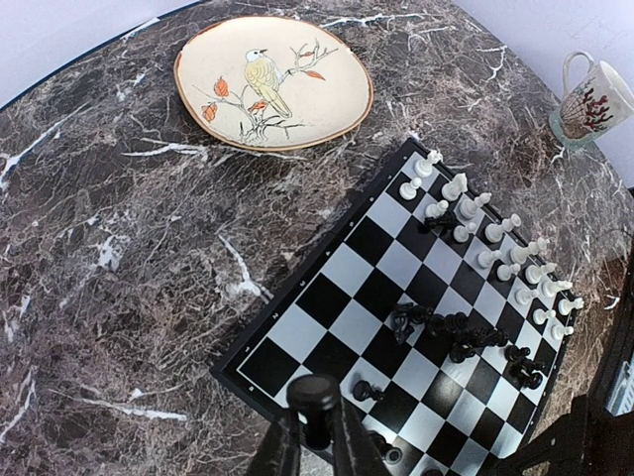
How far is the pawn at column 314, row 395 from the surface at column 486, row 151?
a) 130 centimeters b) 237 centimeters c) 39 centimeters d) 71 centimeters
c)
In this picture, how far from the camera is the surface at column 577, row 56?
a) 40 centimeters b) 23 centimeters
a)
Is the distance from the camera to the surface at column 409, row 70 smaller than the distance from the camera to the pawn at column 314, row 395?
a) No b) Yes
a)
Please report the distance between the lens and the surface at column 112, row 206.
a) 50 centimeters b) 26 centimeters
b)
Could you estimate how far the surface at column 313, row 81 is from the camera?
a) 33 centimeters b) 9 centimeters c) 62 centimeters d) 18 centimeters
a)
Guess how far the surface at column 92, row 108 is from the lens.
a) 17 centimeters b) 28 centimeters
b)
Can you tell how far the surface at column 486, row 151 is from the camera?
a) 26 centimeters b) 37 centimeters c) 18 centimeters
b)
